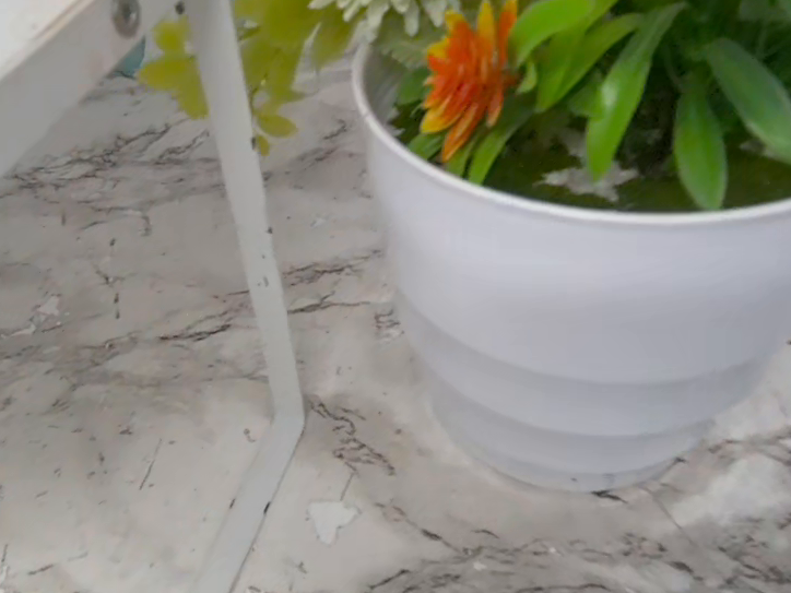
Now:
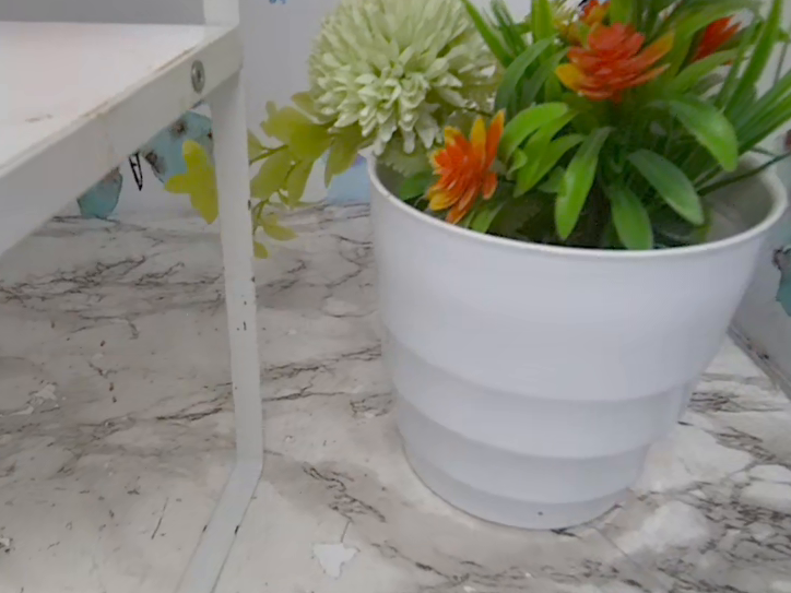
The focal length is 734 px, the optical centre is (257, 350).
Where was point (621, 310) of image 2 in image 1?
[668, 285]
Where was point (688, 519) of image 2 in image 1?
[771, 480]
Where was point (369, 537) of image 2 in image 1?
[373, 495]
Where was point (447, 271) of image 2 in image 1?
[443, 230]
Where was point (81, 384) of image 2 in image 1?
[85, 296]
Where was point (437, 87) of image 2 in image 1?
out of view
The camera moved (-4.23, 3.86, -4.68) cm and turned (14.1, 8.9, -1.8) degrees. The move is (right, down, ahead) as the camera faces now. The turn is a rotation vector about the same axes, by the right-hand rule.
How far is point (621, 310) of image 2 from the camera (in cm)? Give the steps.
Match in image 1: (668, 285)
Lens distortion: small
Without the rotation = (668, 285) rotated by (-14.1, -8.9, 1.8) degrees = (531, 476)
Shift in y = 476 - 310 = 166 px
Pixels from centre = 476 - 350 = 126 px
Depth = (focal length * move down - pixels from centre * move ahead) / shift = (734 * 3.86 - 126 * (-4.68)) / 166 = (2833.24 - (-589.68)) / 166 = 3422.92 / 166 = 20.6 cm
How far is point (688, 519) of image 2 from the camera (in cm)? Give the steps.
Match in image 1: (771, 480)
Lens distortion: small, but non-square pixels can throw off triangulation
Estimated depth ~ 27.6 cm
